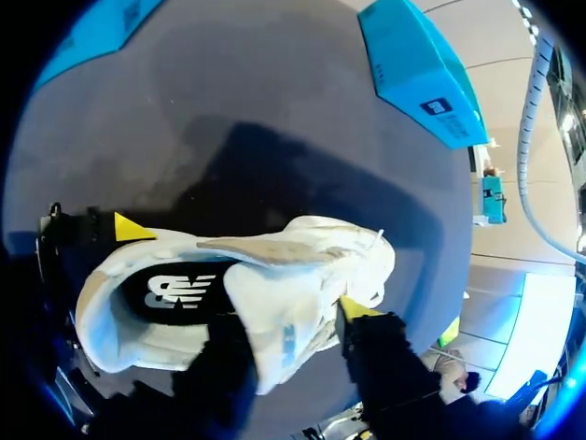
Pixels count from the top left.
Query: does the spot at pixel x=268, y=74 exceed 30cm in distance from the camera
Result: No.
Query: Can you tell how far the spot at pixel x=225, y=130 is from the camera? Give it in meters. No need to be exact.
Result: 0.17
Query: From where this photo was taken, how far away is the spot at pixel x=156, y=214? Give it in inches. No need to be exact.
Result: 6
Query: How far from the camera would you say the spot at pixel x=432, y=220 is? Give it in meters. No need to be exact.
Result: 0.36
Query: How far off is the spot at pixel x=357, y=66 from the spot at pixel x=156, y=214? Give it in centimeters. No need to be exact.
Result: 37
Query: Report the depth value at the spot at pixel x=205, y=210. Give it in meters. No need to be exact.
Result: 0.17
